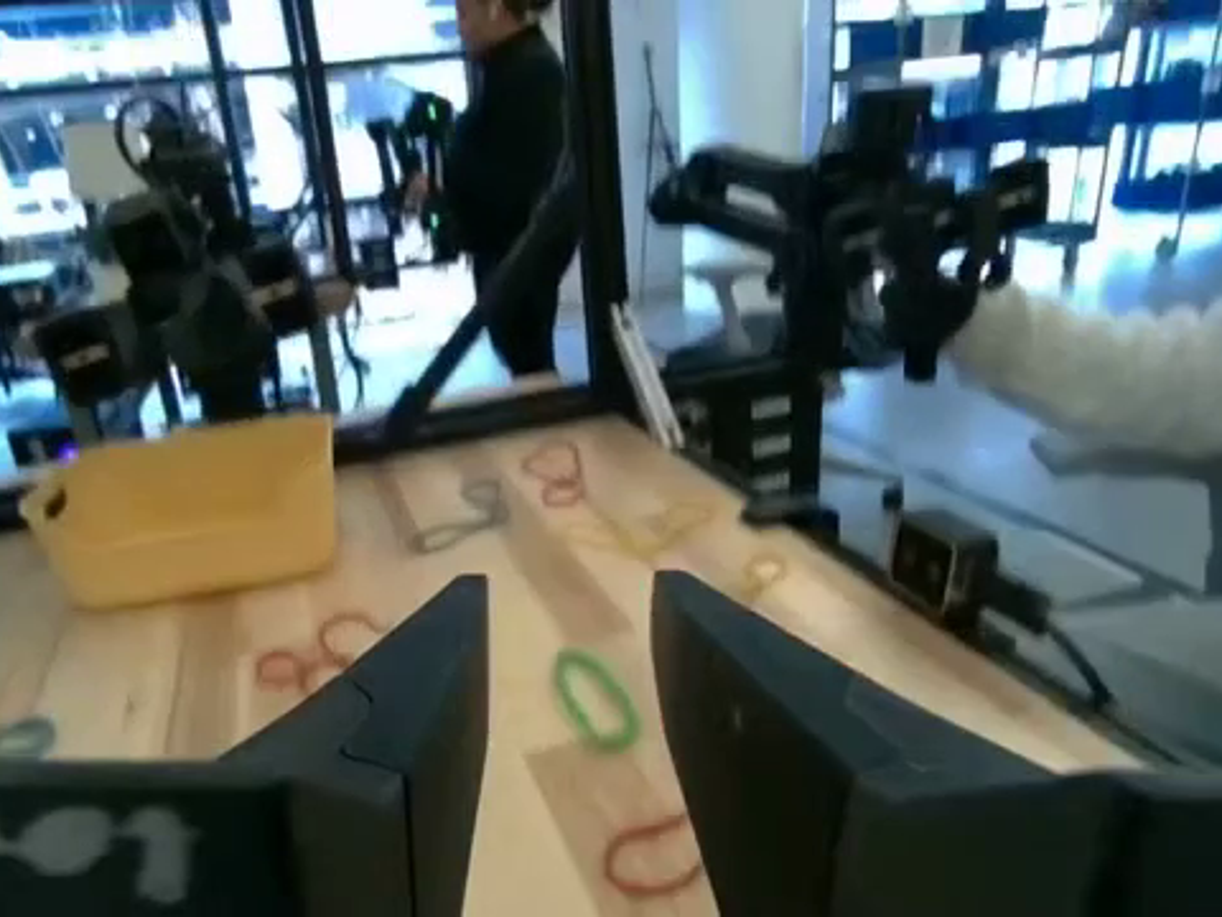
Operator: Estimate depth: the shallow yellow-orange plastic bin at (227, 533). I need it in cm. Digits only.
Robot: 54.4
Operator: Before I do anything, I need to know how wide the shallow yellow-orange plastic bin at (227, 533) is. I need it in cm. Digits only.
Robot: 19.1
